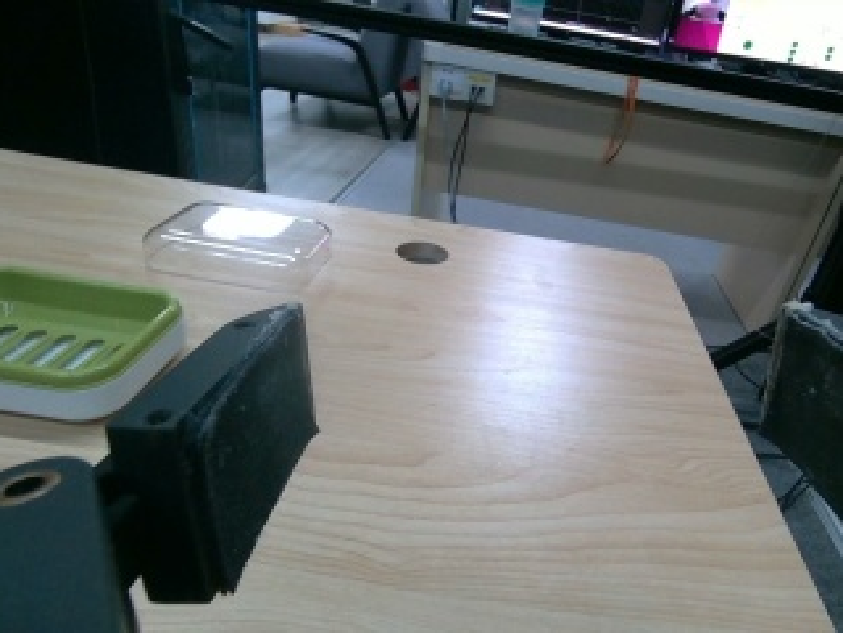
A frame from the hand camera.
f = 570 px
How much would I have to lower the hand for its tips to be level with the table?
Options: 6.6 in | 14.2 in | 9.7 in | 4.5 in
6.6 in
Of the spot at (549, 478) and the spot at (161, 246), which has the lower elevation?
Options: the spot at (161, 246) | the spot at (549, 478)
the spot at (549, 478)
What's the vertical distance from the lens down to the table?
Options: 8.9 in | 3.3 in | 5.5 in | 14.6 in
8.9 in
